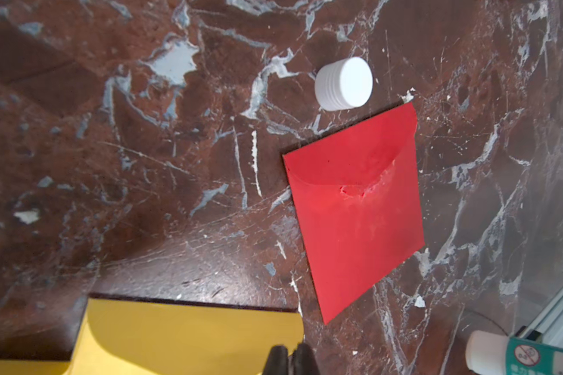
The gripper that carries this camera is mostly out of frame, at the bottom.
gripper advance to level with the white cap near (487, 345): 4.1 centimeters.
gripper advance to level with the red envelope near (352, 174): 10.2 centimeters.
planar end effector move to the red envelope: Right by 3.7 centimeters and up by 1.9 centimeters.
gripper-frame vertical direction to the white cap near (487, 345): Down.
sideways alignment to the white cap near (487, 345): Right by 10.4 centimeters.
